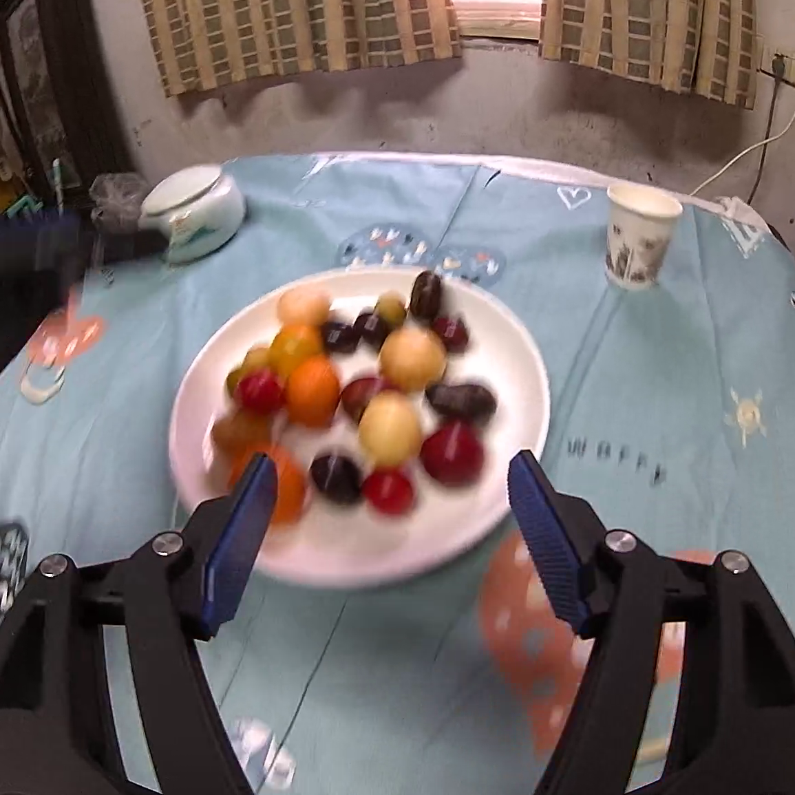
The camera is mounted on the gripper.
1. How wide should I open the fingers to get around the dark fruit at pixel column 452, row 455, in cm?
3.3
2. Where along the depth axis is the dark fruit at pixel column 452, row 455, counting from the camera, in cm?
22.1
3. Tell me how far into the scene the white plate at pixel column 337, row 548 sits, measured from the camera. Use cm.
21.9
